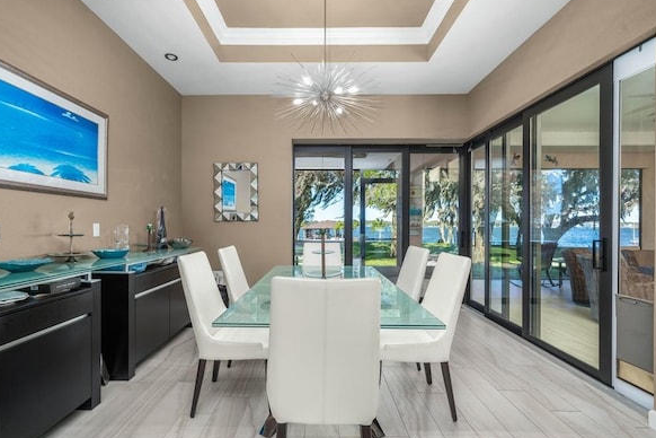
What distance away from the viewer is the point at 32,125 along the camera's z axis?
6.88ft

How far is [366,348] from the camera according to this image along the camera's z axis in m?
1.30

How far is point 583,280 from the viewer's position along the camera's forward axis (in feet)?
9.02

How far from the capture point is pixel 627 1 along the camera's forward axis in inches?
86.6

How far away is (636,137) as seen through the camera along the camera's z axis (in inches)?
90.8

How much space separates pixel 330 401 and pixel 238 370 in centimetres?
158

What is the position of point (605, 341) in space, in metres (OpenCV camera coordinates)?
(2.05, 0.91, 2.46)

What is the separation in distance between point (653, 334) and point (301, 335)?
7.48 feet

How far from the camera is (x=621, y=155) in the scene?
7.88 ft

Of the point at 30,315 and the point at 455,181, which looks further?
the point at 455,181

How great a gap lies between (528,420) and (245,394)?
182 centimetres

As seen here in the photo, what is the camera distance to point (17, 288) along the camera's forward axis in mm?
1568

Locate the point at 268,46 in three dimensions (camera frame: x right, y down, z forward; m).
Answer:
(-0.65, -1.87, 3.55)

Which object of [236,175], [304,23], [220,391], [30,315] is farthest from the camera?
[236,175]

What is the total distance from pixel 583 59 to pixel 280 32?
9.01 ft

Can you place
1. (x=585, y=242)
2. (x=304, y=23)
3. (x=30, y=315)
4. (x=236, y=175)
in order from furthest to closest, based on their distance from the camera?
(x=236, y=175) → (x=304, y=23) → (x=585, y=242) → (x=30, y=315)

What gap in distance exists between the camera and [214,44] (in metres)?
3.37

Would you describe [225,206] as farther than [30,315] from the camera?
Yes

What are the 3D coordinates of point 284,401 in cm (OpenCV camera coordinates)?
(-18, 75, 133)

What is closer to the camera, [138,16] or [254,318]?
[254,318]

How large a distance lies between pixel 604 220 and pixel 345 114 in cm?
309

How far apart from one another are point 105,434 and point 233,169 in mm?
3313

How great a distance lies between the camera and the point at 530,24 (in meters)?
2.99
